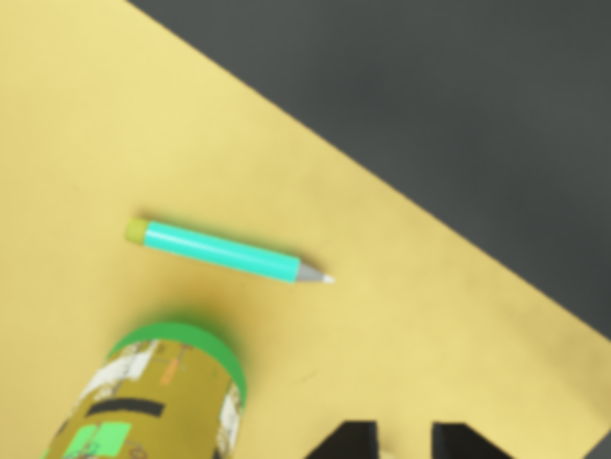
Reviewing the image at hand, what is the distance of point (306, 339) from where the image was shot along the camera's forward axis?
0.301 m

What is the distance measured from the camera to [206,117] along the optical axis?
0.271 meters

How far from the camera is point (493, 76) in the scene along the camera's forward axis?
25.9 cm

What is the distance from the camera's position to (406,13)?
253mm

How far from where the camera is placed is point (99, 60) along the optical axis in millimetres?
265

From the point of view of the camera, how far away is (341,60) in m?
0.261

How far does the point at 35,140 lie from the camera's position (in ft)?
0.911

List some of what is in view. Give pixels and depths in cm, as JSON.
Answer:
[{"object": "pen", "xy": [222, 253], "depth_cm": 27.9}]

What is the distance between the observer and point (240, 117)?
270 millimetres
